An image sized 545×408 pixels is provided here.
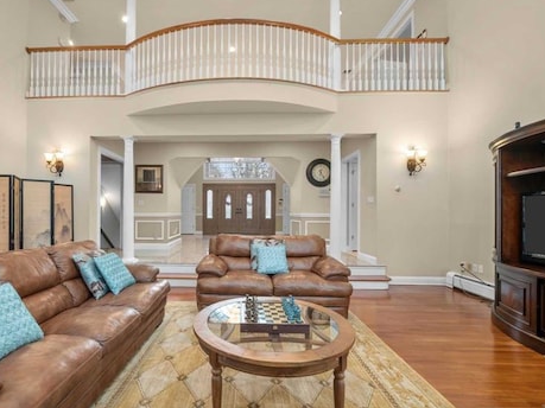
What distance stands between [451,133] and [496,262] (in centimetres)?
236

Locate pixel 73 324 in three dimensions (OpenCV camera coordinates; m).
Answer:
(-1.37, 0.82, 2.06)

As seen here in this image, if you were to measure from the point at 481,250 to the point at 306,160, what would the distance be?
149 inches

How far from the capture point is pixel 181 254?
22.2ft

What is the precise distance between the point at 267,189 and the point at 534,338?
9078mm

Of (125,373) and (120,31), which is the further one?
(120,31)

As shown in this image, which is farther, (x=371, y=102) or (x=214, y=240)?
(x=371, y=102)

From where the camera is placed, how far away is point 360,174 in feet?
19.9

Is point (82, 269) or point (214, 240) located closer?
point (82, 269)

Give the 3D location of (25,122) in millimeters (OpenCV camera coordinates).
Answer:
(-4250, -1398, 4890)

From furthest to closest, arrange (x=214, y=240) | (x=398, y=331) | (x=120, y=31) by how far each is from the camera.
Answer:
(x=120, y=31) → (x=214, y=240) → (x=398, y=331)

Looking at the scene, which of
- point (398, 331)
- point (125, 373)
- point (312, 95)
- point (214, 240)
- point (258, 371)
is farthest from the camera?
point (312, 95)

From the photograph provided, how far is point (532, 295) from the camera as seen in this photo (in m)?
3.24

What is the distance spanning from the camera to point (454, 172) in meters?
5.30

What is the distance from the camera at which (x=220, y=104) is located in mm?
4824

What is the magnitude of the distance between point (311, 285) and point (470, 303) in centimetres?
239

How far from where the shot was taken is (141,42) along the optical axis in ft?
15.9

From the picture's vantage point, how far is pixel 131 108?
197 inches

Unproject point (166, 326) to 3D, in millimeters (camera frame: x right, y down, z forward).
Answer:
(-1124, 1279, 3265)

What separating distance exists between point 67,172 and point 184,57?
280cm

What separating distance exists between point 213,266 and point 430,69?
4636 mm

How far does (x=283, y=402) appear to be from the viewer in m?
2.16

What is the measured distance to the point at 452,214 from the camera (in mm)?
5351
